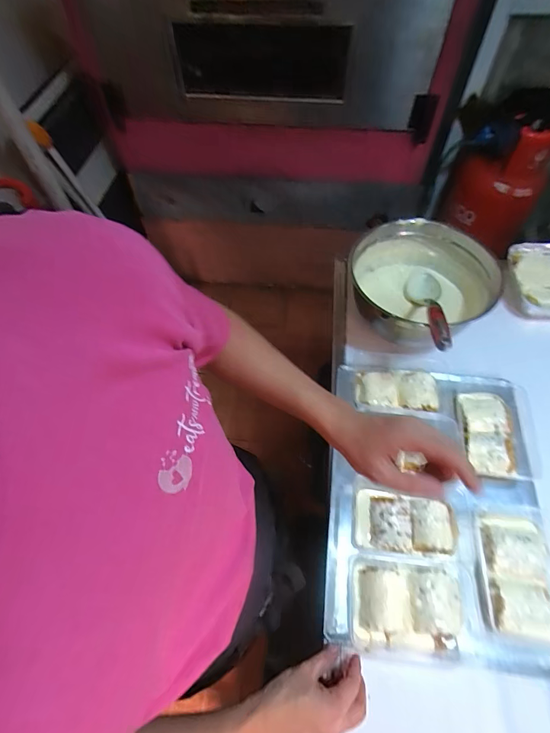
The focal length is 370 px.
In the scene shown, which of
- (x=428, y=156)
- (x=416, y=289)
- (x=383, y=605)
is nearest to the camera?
(x=383, y=605)

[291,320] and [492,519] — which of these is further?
[291,320]

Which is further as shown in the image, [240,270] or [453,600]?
[240,270]

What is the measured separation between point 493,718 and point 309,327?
1593 millimetres

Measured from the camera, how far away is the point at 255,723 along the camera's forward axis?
40.0 centimetres

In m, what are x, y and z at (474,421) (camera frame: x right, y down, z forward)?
(0.351, 0.097, 0.644)

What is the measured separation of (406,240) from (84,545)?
772 millimetres

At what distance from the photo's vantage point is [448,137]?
4.341 feet

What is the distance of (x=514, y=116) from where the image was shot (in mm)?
1247

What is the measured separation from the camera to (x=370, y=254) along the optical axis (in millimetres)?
771

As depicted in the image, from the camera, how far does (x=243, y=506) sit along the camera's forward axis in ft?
1.078

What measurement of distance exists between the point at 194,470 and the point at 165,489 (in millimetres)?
25

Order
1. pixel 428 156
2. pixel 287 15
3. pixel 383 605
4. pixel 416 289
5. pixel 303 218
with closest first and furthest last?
pixel 383 605 → pixel 416 289 → pixel 287 15 → pixel 428 156 → pixel 303 218

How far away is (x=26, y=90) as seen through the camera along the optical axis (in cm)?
110.8

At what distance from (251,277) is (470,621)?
71.01 inches

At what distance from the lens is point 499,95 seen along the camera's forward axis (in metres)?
1.298

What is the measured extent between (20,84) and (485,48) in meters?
1.452

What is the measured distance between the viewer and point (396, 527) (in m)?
0.553

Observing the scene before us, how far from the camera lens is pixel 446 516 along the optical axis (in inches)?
22.06

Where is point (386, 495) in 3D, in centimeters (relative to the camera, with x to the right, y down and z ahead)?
(18.1, 20.8, 59.2)

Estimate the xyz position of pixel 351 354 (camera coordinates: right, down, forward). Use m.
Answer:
(0.154, -0.023, 0.741)

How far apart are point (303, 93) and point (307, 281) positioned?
36.32 inches

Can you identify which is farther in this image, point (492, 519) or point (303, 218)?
point (303, 218)
